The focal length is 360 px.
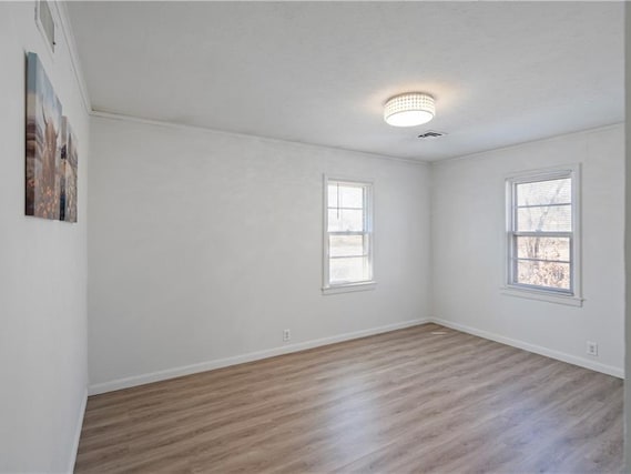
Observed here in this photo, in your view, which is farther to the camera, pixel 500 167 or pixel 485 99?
pixel 500 167

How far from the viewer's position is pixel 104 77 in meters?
2.57

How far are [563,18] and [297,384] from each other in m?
3.36

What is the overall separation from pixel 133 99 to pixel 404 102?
2216 millimetres

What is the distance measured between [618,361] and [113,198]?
5.25 m

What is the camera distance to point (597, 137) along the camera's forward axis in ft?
12.4

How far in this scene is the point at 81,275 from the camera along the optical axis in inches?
113

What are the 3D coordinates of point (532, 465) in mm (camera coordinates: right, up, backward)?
(1388, -1459, -2278)

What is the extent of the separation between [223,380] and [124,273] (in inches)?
55.6

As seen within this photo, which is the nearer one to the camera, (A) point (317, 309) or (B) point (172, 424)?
(B) point (172, 424)

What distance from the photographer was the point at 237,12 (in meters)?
1.81

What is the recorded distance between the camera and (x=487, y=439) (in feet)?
8.38

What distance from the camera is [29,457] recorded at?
4.07ft

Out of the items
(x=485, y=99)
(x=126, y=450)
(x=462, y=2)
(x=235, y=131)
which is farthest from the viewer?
(x=235, y=131)

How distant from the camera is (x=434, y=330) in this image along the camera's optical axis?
5310 millimetres

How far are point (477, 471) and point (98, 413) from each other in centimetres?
287

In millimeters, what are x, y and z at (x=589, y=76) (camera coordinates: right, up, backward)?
(1917, 1124, -2493)

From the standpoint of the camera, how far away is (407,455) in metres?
2.37

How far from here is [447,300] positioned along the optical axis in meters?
5.52

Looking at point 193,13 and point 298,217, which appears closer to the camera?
point 193,13

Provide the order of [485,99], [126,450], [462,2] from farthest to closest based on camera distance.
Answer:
[485,99] → [126,450] → [462,2]

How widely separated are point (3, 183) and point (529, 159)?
4.92m

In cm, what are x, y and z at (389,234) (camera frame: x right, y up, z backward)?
(111, 3, -532)
